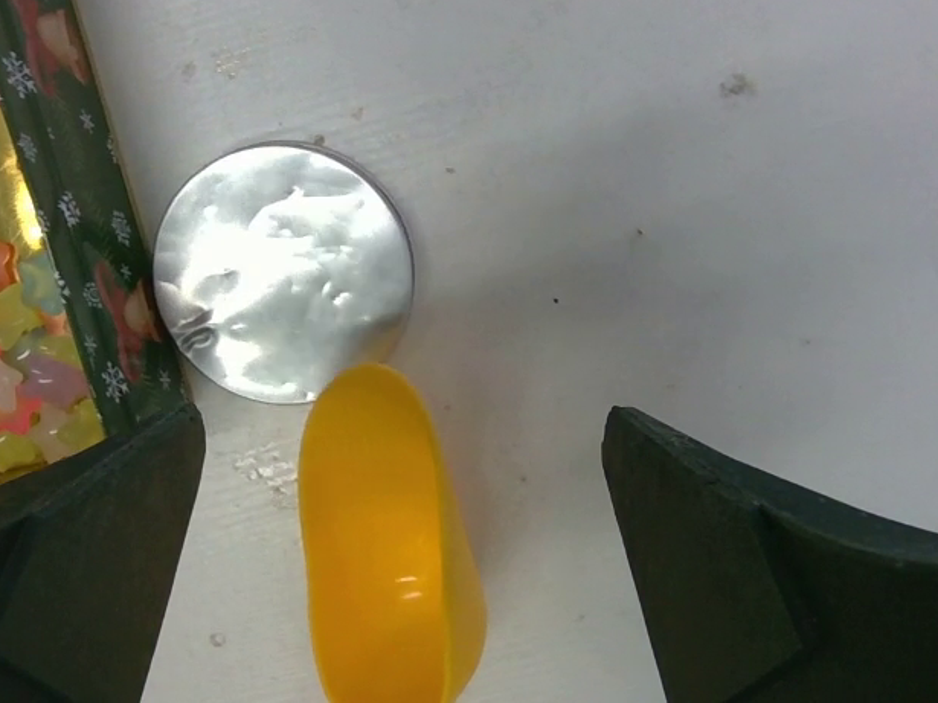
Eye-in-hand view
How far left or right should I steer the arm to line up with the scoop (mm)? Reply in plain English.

3 mm left.

